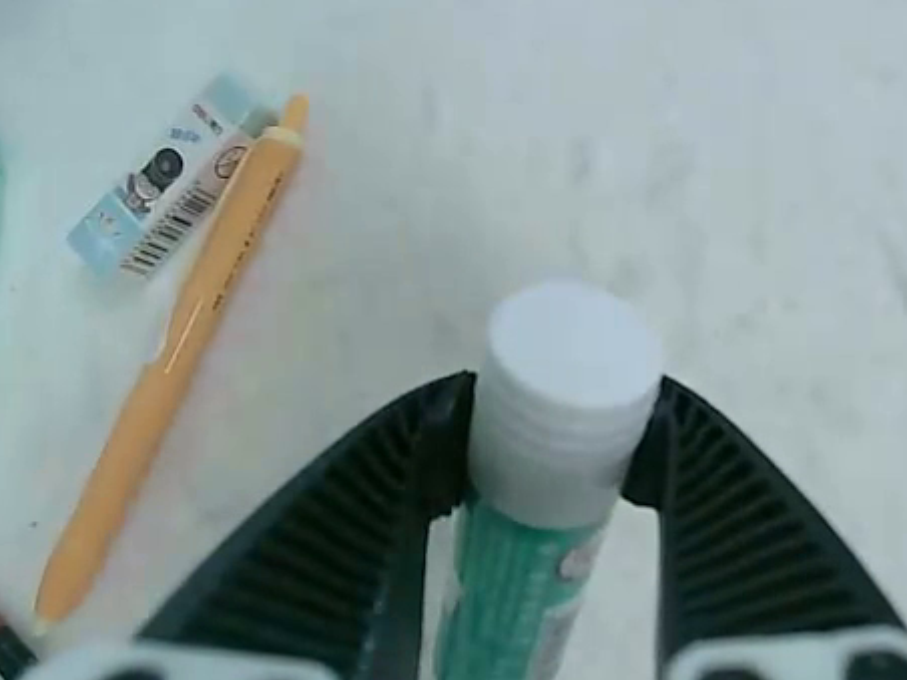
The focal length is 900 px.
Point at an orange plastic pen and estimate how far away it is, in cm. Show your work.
Location: (257, 185)
Opposite edges: (44, 627), (299, 98)
Size in pixels = √((299 − 44)² + (627 − 98)²) = 587 px
Physical size ≈ 14.4 cm
Depth = focal length × physical size ÷ size in pixels = 900 × 14.4 ÷ 587 = 22.1 cm
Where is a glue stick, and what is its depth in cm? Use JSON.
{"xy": [570, 376], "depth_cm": 11.3}
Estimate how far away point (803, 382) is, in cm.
20.1
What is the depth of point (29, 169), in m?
0.258
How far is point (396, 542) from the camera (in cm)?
9.9
